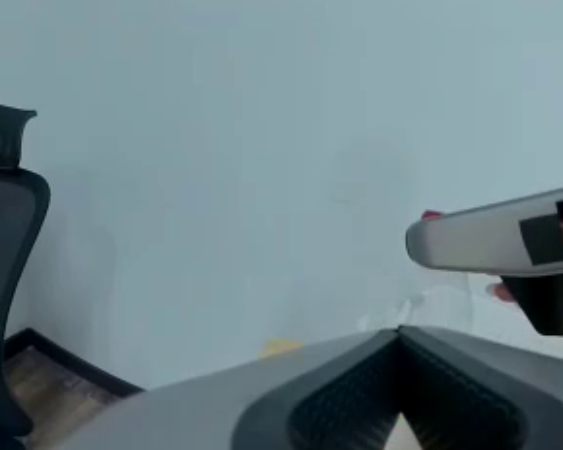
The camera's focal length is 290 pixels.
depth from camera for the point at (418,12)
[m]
approximately 0.697 m
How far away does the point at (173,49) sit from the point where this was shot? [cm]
approximately 90.3 cm
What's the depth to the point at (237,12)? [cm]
approximately 83.4 cm
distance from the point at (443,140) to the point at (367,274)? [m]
approximately 0.483 m
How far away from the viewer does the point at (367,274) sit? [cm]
approximately 89.0 cm
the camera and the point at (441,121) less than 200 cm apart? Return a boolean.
true
